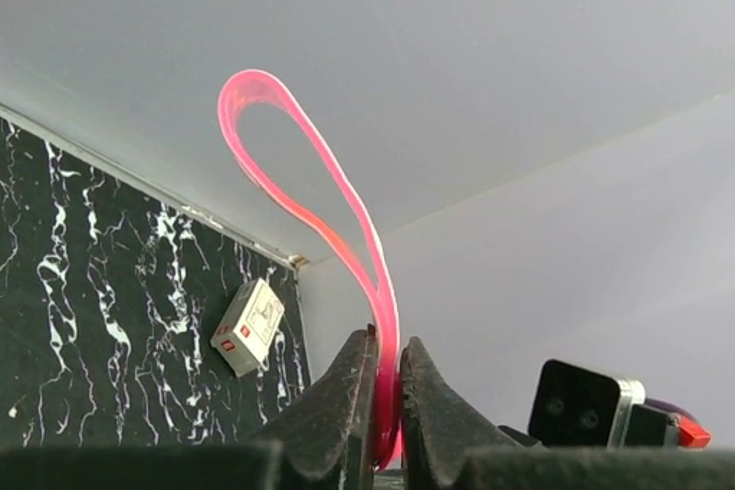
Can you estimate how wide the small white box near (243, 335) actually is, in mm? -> Around 62mm, I'd say.
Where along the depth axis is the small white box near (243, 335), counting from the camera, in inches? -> Estimated at 24.3in.
